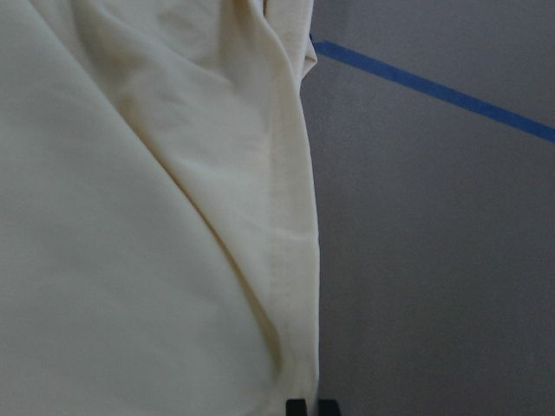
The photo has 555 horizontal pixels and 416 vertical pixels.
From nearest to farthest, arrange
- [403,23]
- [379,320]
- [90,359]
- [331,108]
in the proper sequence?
1. [90,359]
2. [379,320]
3. [331,108]
4. [403,23]

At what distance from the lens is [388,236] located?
21.3 centimetres

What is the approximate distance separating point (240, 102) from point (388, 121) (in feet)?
0.286

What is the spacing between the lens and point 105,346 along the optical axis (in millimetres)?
178

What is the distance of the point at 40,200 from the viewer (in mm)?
175

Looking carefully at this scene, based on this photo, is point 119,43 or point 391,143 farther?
point 391,143

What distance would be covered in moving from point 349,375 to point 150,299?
0.329ft

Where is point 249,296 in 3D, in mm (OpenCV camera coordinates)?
(-14, 43, 191)

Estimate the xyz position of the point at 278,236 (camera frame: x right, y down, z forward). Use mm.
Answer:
(0, 14, 194)

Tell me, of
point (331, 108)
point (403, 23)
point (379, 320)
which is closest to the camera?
point (379, 320)

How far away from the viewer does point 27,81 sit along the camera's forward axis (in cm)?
18.0

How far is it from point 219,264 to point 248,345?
1.56 inches

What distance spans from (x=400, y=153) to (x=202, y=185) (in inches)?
4.44

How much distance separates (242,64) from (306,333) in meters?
0.137

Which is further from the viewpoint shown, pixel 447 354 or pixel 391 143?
pixel 391 143

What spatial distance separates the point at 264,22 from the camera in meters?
0.207

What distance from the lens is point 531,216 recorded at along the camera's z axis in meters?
0.239

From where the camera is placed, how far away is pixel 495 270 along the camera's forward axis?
22.4 cm

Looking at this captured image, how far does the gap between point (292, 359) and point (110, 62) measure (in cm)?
16.3

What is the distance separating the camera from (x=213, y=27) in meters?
0.208

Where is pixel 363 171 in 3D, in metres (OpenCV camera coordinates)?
(0.047, -0.019, 0.219)

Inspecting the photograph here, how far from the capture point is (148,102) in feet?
0.613
